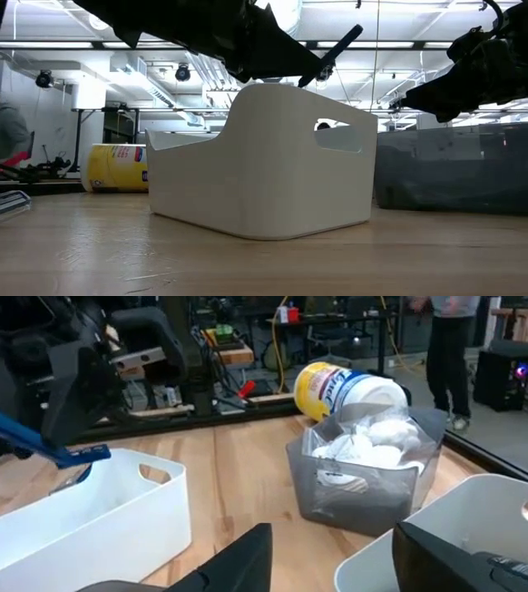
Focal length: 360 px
### How far laterally do the gripper fingers have to travel to be aligned with the thin dark blue stick at pixel x=12, y=427 (inches)?
Left 6.9 inches

### In the direction the gripper is pointing, how far off is the thin dark blue stick at pixel x=12, y=427 (inches)?
Approximately 4.1 inches

### In the wrist camera, up or down from the end effector centerline, how far is the thin dark blue stick at pixel x=12, y=427 (inches)?
Up 0.5 inches

